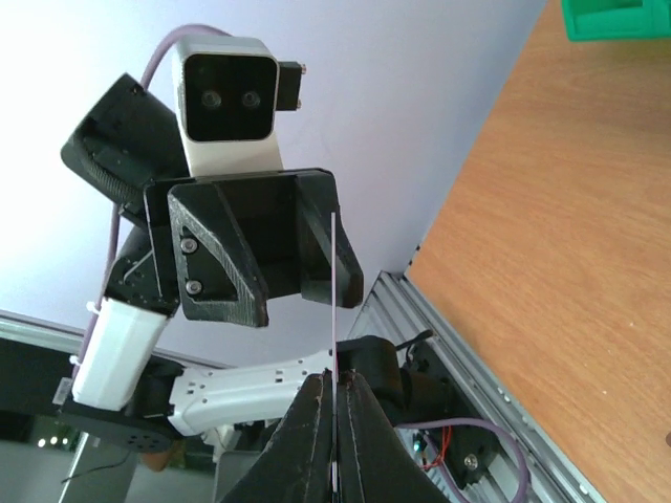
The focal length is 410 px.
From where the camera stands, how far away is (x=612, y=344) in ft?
1.142

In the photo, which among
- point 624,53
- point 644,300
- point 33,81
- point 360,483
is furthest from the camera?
point 33,81

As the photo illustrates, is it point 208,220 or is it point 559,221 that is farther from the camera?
point 559,221

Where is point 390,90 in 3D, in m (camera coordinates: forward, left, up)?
(0.662, -0.094, 0.254)

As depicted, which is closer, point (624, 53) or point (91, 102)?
point (624, 53)

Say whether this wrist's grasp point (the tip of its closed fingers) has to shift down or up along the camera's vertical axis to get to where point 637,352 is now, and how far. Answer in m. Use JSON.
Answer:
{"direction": "down", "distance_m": 0.050}

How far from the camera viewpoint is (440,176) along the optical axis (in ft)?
2.403

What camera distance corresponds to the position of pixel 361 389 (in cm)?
8.1

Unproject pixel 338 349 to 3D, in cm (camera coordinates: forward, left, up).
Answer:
(46.8, -0.6, -11.4)

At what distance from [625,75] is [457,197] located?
26.2cm

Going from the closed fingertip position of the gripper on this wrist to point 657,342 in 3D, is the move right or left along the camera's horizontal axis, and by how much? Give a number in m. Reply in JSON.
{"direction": "right", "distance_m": 0.253}

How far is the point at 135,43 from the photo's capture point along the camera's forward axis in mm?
554

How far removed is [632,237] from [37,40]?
28.45 inches

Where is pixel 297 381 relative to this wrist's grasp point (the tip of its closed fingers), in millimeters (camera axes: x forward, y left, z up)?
(347, 38, -109)

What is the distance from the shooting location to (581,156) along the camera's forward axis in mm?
445

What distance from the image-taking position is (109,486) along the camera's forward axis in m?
0.798

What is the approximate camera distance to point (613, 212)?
0.388m

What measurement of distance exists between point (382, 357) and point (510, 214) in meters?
0.244

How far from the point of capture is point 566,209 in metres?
0.439

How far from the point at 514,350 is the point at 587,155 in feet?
0.732

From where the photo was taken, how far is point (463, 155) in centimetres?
72.4

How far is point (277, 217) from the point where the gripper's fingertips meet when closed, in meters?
0.136

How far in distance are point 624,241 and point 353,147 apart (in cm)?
42.5

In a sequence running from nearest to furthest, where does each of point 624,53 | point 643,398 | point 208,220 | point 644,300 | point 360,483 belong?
point 360,483 → point 208,220 → point 643,398 → point 644,300 → point 624,53

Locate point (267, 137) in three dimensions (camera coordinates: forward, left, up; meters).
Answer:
(0.206, 0.032, 0.055)

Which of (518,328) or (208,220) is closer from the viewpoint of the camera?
(208,220)

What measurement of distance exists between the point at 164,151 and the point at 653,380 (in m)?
0.389
